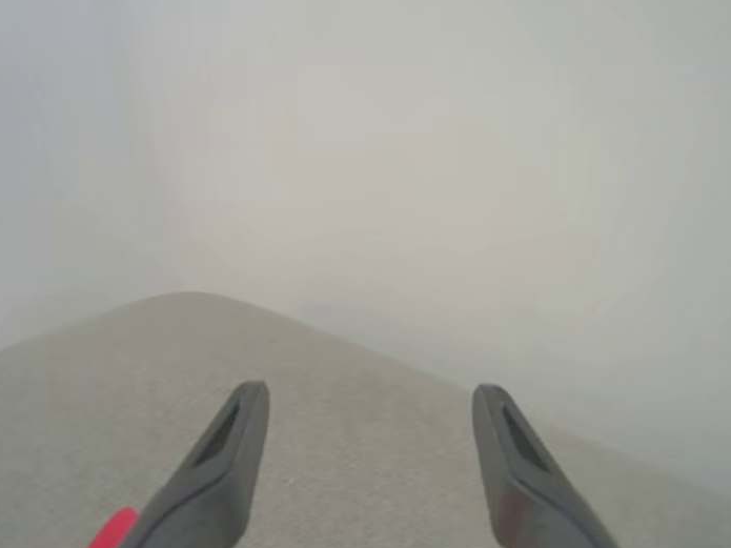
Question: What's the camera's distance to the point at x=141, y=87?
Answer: 847 mm

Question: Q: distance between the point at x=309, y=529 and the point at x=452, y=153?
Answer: 415 mm

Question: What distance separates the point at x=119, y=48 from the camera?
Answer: 823 mm

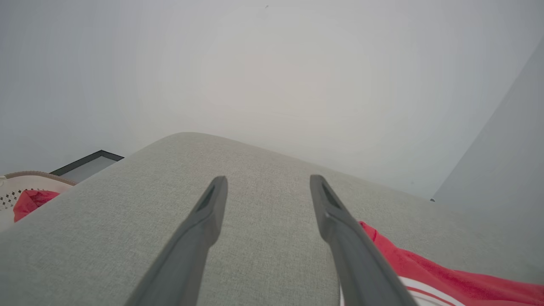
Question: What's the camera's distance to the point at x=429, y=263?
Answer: 264 mm

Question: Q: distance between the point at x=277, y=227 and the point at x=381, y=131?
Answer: 481 mm

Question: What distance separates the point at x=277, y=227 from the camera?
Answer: 283 mm

